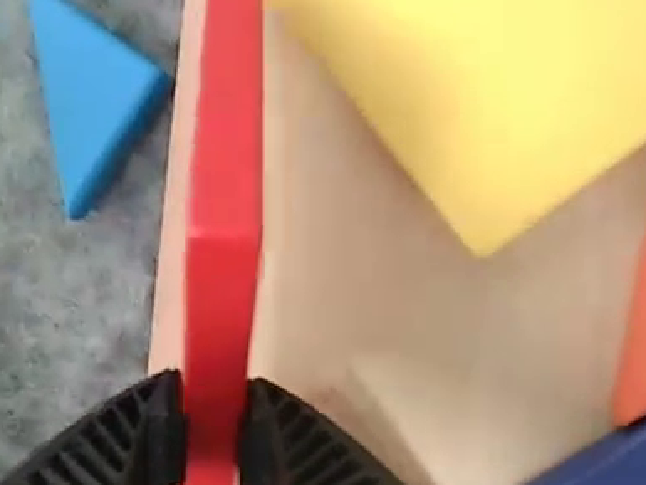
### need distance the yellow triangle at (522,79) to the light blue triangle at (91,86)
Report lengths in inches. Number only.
3.1

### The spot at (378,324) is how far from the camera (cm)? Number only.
14.5

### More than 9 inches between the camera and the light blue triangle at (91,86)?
No.

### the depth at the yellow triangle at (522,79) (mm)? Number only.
132

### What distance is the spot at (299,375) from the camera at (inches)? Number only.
5.8

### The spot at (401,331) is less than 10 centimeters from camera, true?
No.

